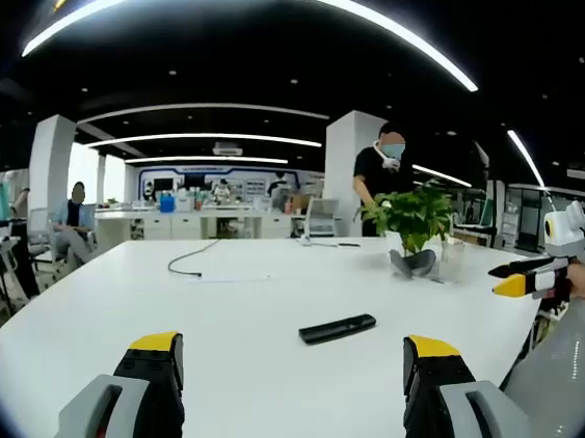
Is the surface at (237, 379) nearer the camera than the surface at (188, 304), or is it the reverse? The surface at (237, 379)
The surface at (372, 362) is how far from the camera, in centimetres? 26.1 cm
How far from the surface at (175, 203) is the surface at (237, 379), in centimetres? 327.4 cm
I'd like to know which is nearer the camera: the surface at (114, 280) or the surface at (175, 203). The surface at (114, 280)
